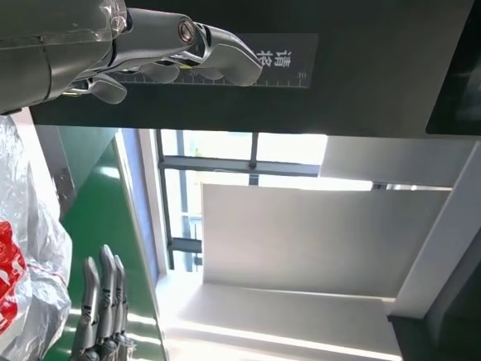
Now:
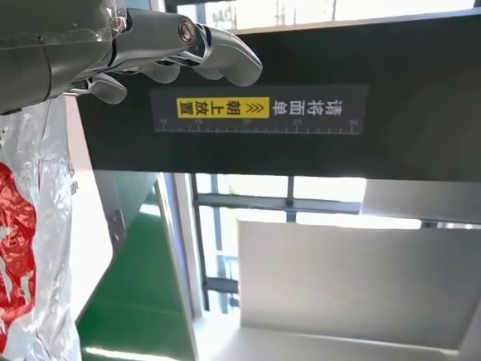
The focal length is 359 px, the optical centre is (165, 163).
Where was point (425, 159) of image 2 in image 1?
[370, 115]
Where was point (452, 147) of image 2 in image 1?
[396, 102]
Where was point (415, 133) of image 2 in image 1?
[361, 87]
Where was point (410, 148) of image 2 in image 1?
[356, 102]
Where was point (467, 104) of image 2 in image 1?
[412, 58]
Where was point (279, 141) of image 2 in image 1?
[228, 94]
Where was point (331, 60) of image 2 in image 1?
[281, 6]
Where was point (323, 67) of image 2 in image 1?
[272, 14]
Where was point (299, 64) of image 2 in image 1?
[249, 10]
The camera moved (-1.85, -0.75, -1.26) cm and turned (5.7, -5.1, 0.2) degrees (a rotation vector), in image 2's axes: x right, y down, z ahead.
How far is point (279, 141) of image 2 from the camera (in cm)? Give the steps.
Match in image 1: (228, 94)
Lens distortion: small
Without the rotation = (228, 94) rotated by (-5.7, 5.1, -0.2) degrees = (260, 129)
Parallax in x = 260 - 279 = -19 px
Pixels from centre = 260 - 165 = 95 px
Depth = (focal length * move right - pixels from centre * move ahead) / parallax = (359 * (-1.85) - 95 * (-1.26)) / (-19) = (-664.15 - (-119.7)) / (-19) = -544.45 / (-19) = 28.7 cm
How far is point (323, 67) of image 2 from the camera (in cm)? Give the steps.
Match in image 1: (272, 14)
Lens distortion: small
Without the rotation = (272, 14) rotated by (-5.7, 5.1, -0.2) degrees = (303, 50)
Parallax in x = 303 - 323 = -20 px
Pixels from centre = 303 - 165 = 138 px
Depth = (focal length * move right - pixels from centre * move ahead) / parallax = (359 * (-1.85) - 138 * (-1.26)) / (-20) = (-664.15 - (-173.88)) / (-20) = -490.27 / (-20) = 24.5 cm
